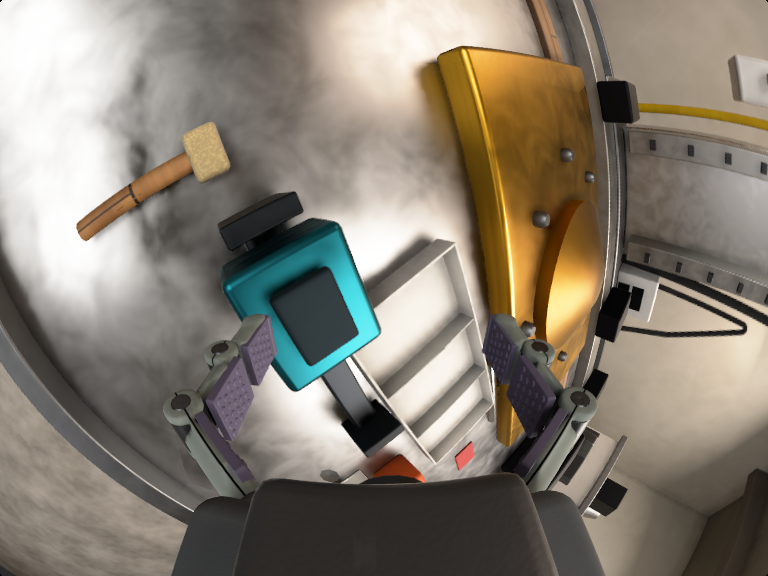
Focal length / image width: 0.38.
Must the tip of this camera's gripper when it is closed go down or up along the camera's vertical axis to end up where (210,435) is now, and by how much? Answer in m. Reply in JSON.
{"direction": "down", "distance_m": 0.020}

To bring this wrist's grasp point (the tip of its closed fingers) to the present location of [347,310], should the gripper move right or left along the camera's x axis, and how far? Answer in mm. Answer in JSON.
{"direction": "left", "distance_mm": 20}

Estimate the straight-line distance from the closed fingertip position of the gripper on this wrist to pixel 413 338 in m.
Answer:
0.194

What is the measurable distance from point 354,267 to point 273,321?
2.36 inches

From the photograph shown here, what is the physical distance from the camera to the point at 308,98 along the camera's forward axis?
19.1 centimetres

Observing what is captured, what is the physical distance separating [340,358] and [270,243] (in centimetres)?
8.9

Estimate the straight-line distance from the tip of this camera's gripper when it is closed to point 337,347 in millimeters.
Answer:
50

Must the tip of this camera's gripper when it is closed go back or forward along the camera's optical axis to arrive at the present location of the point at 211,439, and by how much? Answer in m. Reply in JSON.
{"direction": "back", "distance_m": 0.075}

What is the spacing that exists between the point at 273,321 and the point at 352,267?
0.058 metres

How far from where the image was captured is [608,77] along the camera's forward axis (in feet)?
1.520

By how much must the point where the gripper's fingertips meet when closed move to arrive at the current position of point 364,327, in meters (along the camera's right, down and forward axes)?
(-0.011, 0.004, 0.058)

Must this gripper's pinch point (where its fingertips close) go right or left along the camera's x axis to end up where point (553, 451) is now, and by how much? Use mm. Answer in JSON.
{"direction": "right", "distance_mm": 50}

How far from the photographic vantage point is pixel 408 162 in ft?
0.856

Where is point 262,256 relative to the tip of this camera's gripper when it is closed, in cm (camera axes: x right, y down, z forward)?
(-6.6, -4.0, 1.3)

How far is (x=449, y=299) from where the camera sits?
1.125ft

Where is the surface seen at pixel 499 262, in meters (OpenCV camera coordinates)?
(0.142, -0.031, 0.336)

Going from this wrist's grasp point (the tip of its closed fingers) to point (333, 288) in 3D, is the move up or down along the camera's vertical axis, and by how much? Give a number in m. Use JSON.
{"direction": "up", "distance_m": 0.022}

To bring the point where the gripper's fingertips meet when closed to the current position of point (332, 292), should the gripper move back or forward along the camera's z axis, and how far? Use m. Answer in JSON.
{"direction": "forward", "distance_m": 0.027}

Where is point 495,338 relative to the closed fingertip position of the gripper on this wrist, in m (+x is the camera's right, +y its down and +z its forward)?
(0.054, 0.001, -0.012)

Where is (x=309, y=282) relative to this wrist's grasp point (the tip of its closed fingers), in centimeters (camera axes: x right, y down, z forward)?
(-3.9, -2.6, 1.7)
